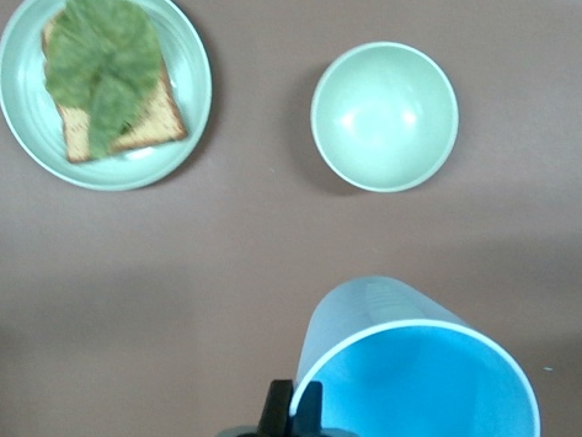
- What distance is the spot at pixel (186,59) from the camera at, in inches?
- approximately 18.9 in
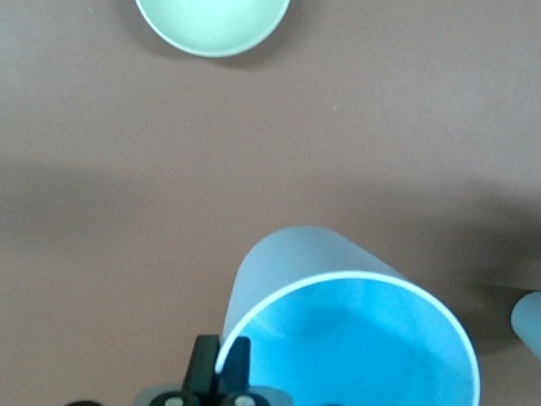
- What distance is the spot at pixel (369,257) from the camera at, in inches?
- approximately 6.7 in
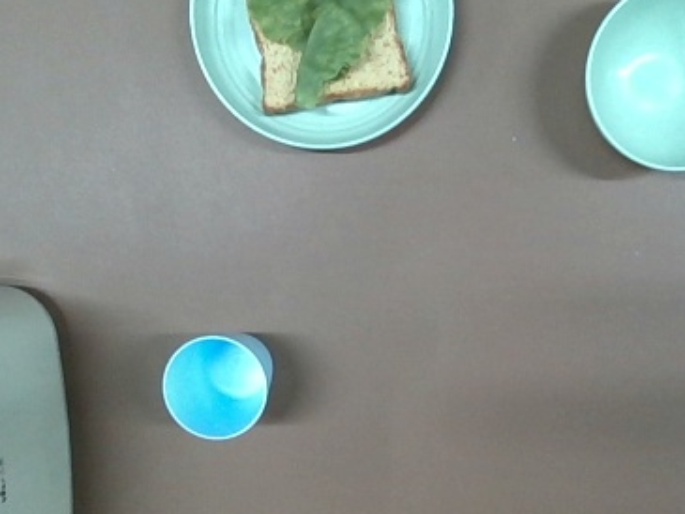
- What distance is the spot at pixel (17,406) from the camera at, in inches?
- approximately 20.7 in
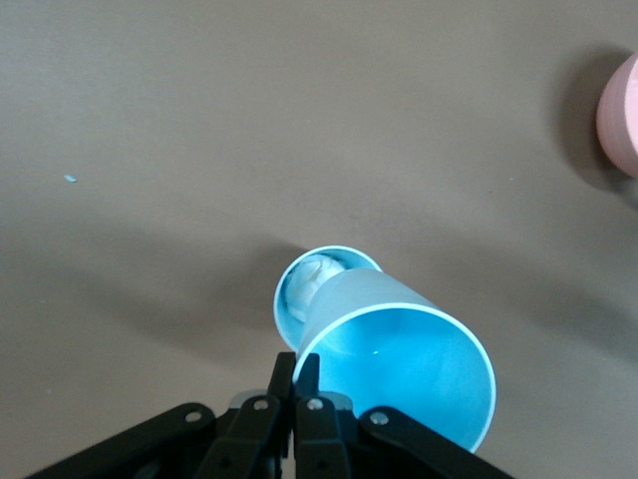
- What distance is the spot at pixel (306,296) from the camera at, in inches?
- approximately 11.2 in
